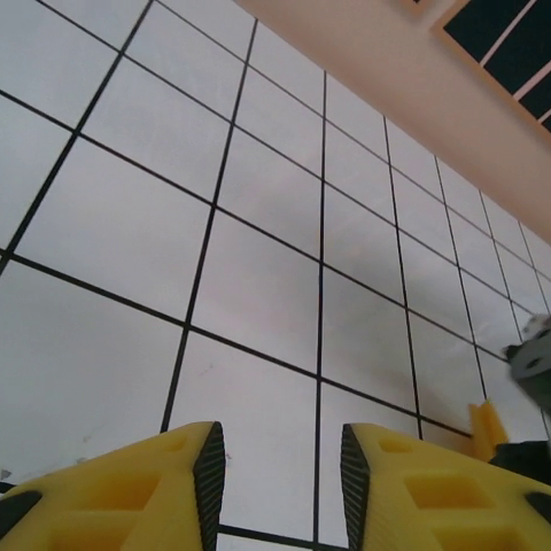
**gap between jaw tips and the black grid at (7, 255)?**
roughly 19.2 cm

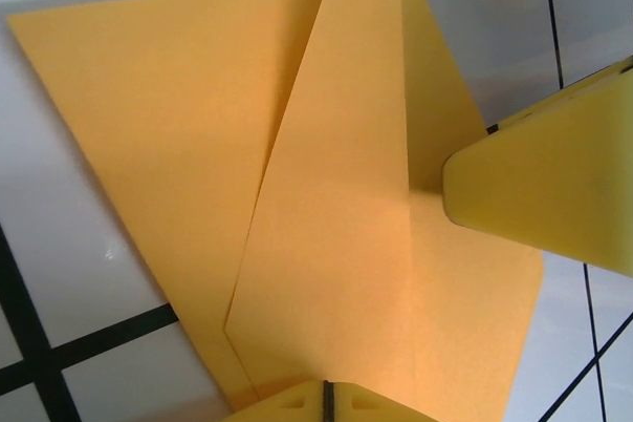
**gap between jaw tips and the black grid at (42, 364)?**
roughly 5.7 cm

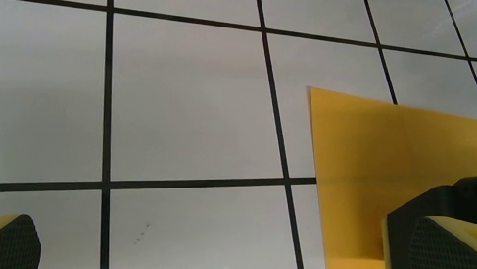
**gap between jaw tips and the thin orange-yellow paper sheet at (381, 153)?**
roughly 19.1 cm

